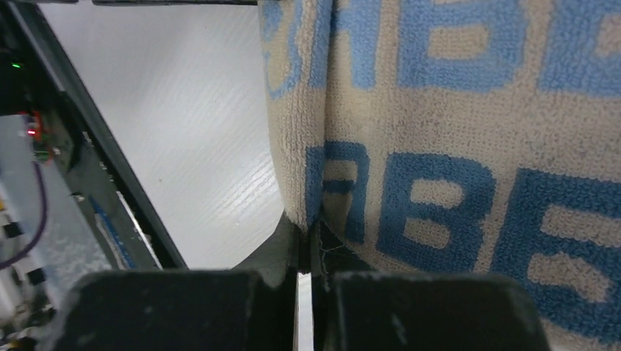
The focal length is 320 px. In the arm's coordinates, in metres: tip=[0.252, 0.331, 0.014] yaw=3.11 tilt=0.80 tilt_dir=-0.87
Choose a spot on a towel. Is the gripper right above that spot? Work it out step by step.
Towel: at (445, 99)
Going straight down, the gripper lands at: (311, 208)
Offset right in the image: about 0.055 m
Offset up in the image: about 0.055 m
Image right, in the arm's axes = (cos(yaw), sin(yaw)) = (cos(3.11), sin(3.11)) = (-1.000, 0.032)
Image up, in the arm's axes = (-sin(yaw), cos(yaw)) = (-0.032, -1.000)
Move = offset right * image right + offset up * image up = 0.055 * (-1.000, 0.032) + 0.055 * (-0.032, -1.000) = (-0.057, -0.053) m
Goal = tip + move = (0.252, 0.331) + (-0.057, -0.053) = (0.195, 0.278) m
Distance to move = sqrt((-0.057)^2 + (-0.053)^2) = 0.078 m
Lined up (within 0.02 m)? 0.078 >= 0.02, so no
